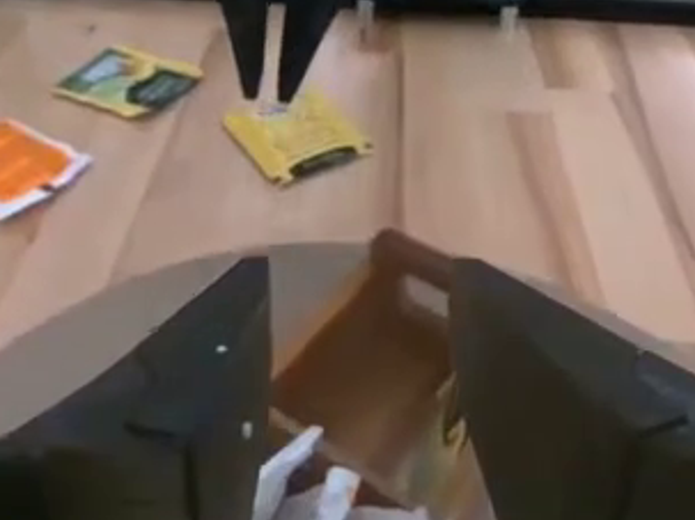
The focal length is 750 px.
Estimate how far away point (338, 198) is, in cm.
40.0
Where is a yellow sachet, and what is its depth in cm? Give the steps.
Position in the image: (297, 138)
Endpoints: (243, 153), (342, 116)
Size in the image = √((342 − 243)² + (153 − 116)²) = 106 px
True size ≈ 6.6 cm
Depth = focal length × true size ÷ size in the image = 750 × 6.6 ÷ 106 = 46.7 cm
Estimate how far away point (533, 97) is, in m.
0.480
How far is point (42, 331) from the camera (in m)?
0.325
